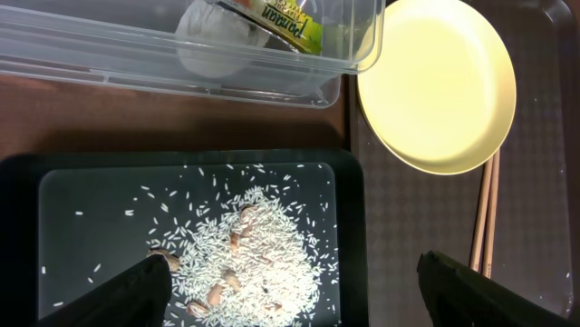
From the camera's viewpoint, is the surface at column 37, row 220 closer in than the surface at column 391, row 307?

Yes

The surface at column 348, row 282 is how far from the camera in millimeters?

278

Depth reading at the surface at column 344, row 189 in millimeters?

277

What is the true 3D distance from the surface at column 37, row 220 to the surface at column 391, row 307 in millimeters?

321

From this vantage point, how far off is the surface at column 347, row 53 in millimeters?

214

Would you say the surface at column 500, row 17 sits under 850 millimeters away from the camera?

Yes

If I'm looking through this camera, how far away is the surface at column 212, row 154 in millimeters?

250

